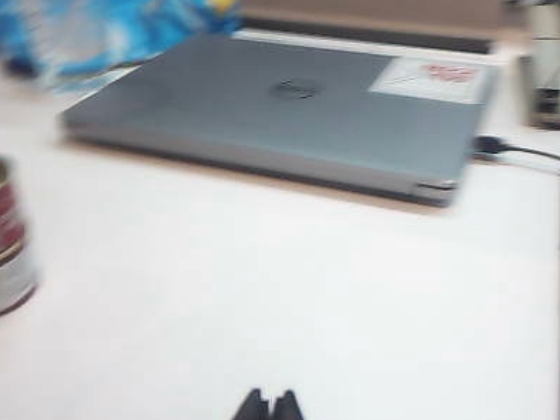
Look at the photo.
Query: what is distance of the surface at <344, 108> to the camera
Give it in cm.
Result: Approx. 52.4 centimeters.
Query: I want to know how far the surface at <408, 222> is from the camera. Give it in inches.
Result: Approx. 16.7 inches.
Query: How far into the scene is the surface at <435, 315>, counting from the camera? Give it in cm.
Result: Approx. 35.1 centimeters.
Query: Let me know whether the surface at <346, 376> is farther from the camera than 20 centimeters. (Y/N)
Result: Y.
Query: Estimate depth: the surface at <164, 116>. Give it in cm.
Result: Approx. 52.8 centimeters.
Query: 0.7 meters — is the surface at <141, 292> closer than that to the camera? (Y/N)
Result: Y.
